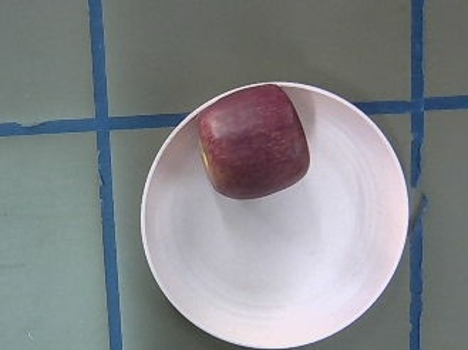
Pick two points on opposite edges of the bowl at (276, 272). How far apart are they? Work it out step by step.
Real size: about 19.6 cm
Edge pixels: (141, 215), (407, 215)
Size in the image = 407 - 141 = 266 px
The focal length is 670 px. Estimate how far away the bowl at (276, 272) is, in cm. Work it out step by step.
Depth = focal length * real size / size in the image = 670 * 19.6 / 266 = 49.4 cm
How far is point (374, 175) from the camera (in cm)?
49.6
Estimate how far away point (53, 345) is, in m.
0.523
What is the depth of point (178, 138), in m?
0.480
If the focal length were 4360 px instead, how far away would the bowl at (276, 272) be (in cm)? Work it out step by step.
Depth = focal length * real size / size in the image = 4360 * 19.6 / 266 = 321.3 cm
